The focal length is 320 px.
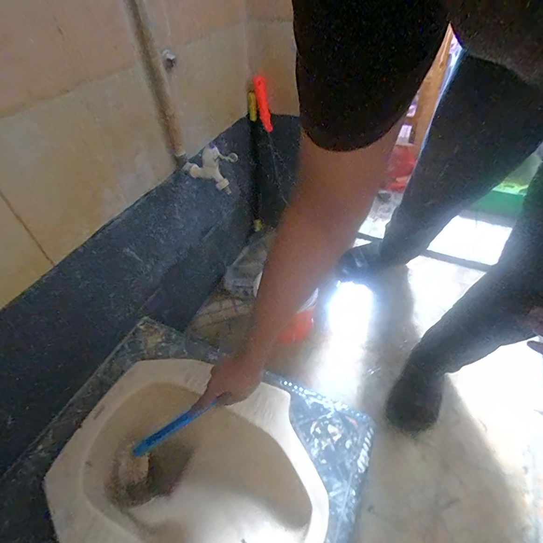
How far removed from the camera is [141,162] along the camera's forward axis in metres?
0.73

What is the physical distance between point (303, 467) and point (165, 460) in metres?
0.28

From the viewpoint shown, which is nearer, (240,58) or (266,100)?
(240,58)

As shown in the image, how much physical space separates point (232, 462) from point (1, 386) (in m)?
0.48

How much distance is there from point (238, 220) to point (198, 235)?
0.24 m

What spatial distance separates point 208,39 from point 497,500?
4.353ft

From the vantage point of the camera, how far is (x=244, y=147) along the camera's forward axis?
3.593 feet

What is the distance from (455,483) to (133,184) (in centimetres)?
103.3

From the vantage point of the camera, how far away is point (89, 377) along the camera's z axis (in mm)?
757

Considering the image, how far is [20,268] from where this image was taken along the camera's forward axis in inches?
21.63

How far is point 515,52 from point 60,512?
3.275 feet

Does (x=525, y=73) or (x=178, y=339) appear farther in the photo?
(x=178, y=339)

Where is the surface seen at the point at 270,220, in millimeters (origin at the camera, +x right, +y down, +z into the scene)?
(-3, -211, 1337)

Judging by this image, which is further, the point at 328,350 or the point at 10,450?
the point at 328,350

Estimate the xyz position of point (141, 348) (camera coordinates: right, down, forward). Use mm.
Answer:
(-322, 190, 802)

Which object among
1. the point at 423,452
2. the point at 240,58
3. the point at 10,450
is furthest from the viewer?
the point at 240,58

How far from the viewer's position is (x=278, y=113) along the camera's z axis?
1151 millimetres

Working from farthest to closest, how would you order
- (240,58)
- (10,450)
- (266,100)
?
(266,100) → (240,58) → (10,450)

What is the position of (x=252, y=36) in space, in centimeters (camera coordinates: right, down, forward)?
(-5.7, -70.6, 97.3)

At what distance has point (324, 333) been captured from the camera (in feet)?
3.66

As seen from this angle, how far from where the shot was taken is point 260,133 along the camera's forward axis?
1.12 metres

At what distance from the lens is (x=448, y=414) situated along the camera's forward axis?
901 mm

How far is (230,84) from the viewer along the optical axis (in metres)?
0.96
